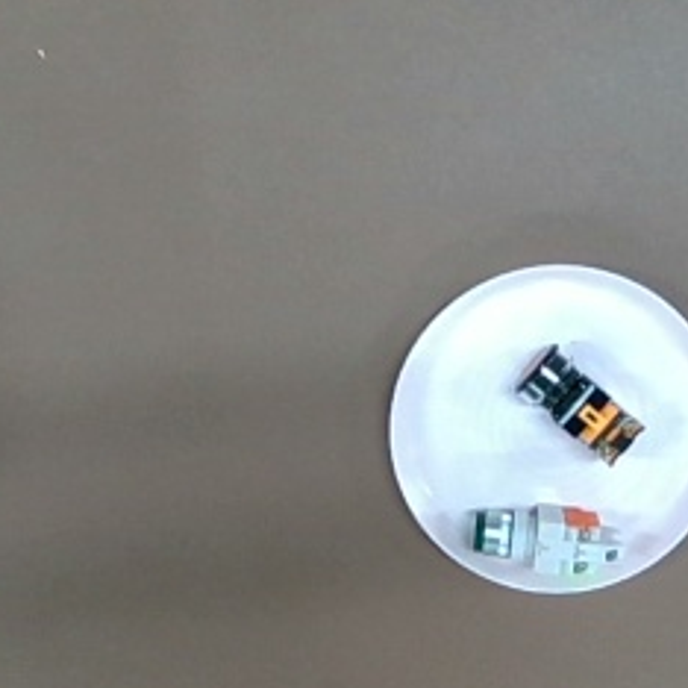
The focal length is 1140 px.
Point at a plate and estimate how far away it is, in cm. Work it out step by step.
Pixel: (471, 448)
Opposite edges: (557, 266), (557, 592)
Apparent size = 592 - 266 = 326 px
True size ~ 18.1 cm
Distance = focal length * true size / apparent size = 1140 * 18.1 / 326 = 63.3 cm
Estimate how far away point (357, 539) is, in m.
0.666
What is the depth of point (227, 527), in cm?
67.1
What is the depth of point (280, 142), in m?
0.630
